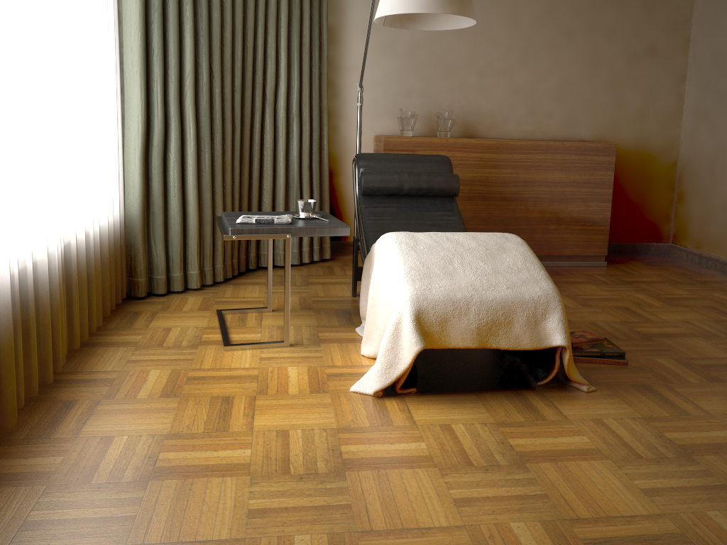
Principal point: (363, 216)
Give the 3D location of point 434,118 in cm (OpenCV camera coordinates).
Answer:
(49, -69, 439)

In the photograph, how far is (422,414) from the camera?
2100mm

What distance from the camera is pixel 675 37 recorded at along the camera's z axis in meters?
4.84

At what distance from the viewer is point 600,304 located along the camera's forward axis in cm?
354

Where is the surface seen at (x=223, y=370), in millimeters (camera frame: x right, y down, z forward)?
(-540, 596, 2427)

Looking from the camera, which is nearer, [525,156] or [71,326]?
[71,326]

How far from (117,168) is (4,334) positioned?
1.38 meters

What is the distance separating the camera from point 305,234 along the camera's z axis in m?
2.68

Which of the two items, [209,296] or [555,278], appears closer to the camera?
[209,296]

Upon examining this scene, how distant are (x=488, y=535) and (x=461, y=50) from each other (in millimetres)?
3750

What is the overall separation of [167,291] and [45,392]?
1369 millimetres

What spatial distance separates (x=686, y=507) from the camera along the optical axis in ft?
5.29

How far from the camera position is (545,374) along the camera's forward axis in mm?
2357

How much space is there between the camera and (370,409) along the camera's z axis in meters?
2.12

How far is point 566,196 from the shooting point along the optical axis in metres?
4.43

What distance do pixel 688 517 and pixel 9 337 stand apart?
1902 millimetres

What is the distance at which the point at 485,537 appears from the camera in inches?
57.9

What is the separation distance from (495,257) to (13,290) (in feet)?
5.51

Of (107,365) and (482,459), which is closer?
(482,459)

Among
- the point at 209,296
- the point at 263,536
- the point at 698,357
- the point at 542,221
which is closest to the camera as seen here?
the point at 263,536

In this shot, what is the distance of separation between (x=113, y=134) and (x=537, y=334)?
84.2 inches

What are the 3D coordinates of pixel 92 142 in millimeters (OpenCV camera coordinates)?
(-1154, -311, 2671)

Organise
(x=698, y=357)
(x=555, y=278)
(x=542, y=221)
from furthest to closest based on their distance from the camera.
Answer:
(x=542, y=221) → (x=555, y=278) → (x=698, y=357)
